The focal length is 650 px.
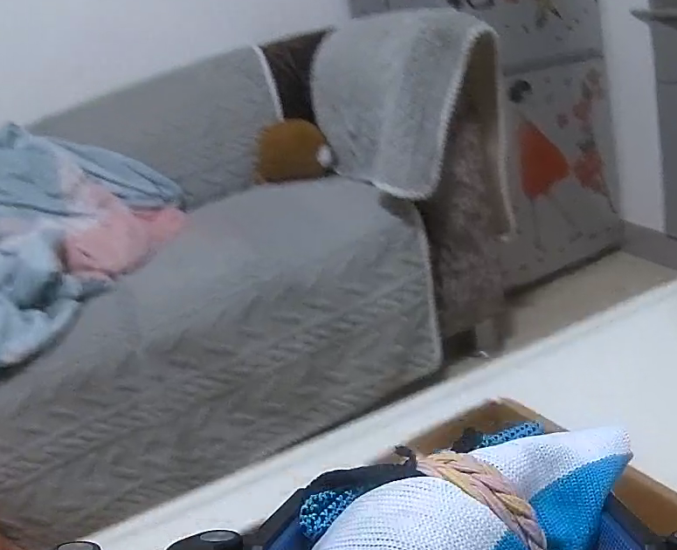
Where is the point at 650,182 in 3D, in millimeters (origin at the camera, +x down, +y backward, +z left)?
(-261, -1571, -804)

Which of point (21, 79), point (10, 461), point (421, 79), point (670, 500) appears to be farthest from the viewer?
point (21, 79)

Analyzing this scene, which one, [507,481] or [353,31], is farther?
[353,31]

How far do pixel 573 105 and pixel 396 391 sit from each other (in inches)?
34.01

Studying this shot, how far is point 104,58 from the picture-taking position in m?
1.563

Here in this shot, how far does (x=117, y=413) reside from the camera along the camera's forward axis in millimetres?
1074

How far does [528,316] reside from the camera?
60.55 inches

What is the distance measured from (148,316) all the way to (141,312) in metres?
0.020

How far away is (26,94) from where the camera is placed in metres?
1.506

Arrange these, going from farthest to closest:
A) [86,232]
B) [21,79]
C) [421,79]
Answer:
[21,79] > [86,232] > [421,79]

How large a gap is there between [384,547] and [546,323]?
1.478 m

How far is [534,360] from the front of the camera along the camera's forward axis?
1.720 ft

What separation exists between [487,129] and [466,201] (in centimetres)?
15.0

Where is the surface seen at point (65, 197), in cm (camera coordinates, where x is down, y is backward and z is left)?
(-18.4, -138.0, 61.7)

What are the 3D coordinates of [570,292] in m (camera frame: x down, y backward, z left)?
(0.040, -1.602, -0.591)

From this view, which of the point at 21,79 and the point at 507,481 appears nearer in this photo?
the point at 507,481

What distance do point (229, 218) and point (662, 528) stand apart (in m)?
1.218

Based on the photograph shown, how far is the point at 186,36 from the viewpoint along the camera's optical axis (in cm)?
163.0

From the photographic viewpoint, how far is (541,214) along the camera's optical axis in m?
1.596

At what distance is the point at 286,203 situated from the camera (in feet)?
4.584

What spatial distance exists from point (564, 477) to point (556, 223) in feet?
5.201

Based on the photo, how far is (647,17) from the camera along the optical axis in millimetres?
1380

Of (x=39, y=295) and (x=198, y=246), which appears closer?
(x=39, y=295)
